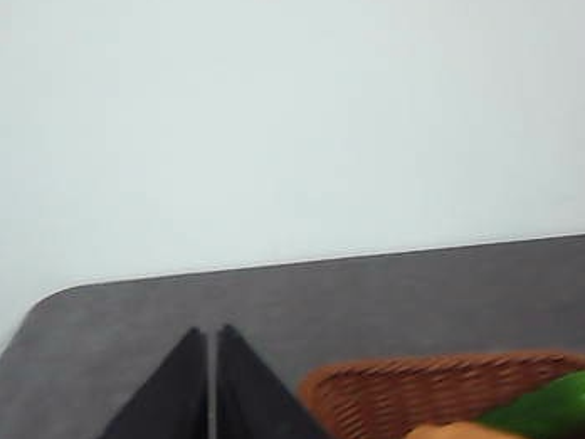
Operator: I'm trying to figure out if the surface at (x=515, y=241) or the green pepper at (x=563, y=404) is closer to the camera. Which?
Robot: green pepper at (x=563, y=404)
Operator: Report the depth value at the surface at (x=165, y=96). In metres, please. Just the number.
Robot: 0.748
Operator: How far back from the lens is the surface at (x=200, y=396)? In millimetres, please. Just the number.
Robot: 102
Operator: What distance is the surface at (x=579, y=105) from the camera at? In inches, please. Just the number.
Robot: 30.7
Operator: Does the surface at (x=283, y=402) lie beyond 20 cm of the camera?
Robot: Nope
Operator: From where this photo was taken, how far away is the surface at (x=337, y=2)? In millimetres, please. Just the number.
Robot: 725
